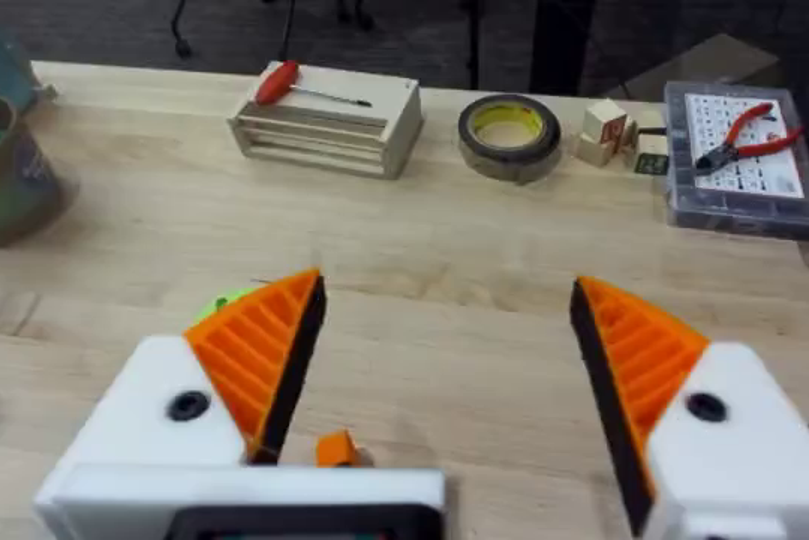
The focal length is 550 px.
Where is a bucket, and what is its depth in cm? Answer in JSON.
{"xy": [5, 189], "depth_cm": 52.6}
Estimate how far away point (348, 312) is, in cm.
49.4
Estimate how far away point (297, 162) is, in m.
0.61
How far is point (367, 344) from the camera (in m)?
0.47
